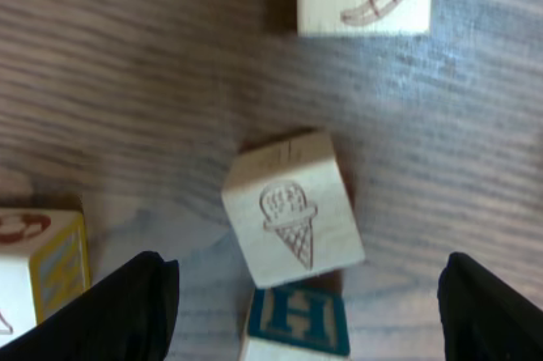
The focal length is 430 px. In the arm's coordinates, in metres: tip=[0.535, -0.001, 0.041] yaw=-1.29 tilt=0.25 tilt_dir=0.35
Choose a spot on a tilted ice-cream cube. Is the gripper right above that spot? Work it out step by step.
Tilted ice-cream cube: at (289, 217)
Spot straight below the gripper: (290, 249)
Gap right in the picture ≈ -0.001 m
Gap up in the picture ≈ 0.009 m
Picture right, in the arm's axes = (cos(yaw), sin(yaw)) = (cos(-1.29), sin(-1.29)) = (0.277, -0.961)
Picture up, in the arm's axes = (-sin(yaw), cos(yaw)) = (0.961, 0.277)
Move = gap right × picture right + gap up × picture up = -0.001 × (0.277, -0.961) + 0.009 × (0.961, 0.277) = (0.008, 0.003) m
Goal = tip + move = (0.535, -0.001) + (0.008, 0.003) = (0.543, 0.002) m
Distance to move = √(0.008² + 0.003²) = 0.009 m
Lined up (within 0.02 m)? 0.009 < 0.02, so yes
